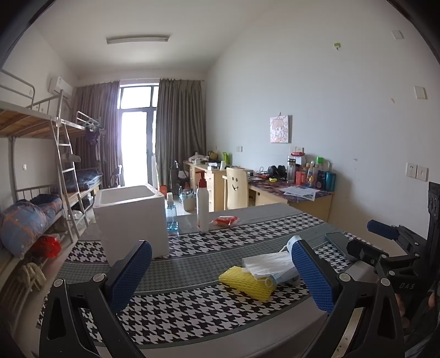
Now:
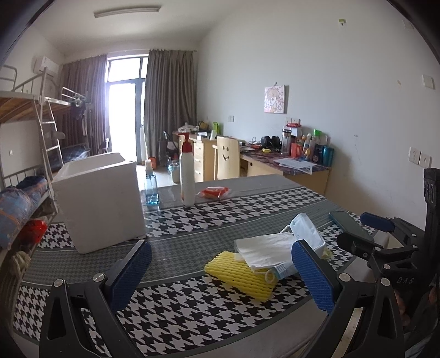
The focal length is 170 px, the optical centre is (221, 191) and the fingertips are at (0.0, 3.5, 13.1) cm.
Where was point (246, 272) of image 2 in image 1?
[250, 280]
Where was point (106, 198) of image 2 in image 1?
[138, 223]
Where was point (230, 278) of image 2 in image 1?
[237, 284]
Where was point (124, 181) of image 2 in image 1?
[154, 210]
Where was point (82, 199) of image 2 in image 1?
[118, 223]
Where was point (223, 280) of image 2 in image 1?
[233, 287]
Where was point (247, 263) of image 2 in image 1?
[251, 274]
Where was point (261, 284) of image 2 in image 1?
[262, 288]
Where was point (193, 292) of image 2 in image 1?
[209, 295]
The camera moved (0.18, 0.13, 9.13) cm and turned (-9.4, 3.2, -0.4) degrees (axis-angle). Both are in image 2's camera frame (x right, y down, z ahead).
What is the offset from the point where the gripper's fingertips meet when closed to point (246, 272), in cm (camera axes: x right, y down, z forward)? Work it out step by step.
Same point in image 1: (250, 280)
Lens distortion: too large to triangulate
Depth ≈ 23.1 cm
Right of the camera ≈ 3.8 cm
Down from the camera ≈ 12.1 cm
Offset = (right, down, depth) − fingertips = (3.8, 12.1, 23.1) − (0.0, 3.5, 13.1) = (3.8, 8.6, 10.0) cm
Between the fingers? no
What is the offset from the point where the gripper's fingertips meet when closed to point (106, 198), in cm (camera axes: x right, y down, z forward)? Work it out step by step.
Same point in image 1: (138, 223)
Lens distortion: too large to triangulate
Depth ≈ 25.5 cm
Right of the camera ≈ -20.7 cm
Down from the camera ≈ 1.1 cm
Offset = (right, down, depth) − fingertips = (-20.7, 1.1, 25.5) − (0.0, 3.5, 13.1) = (-20.7, -2.4, 12.4) cm
Between the fingers? no
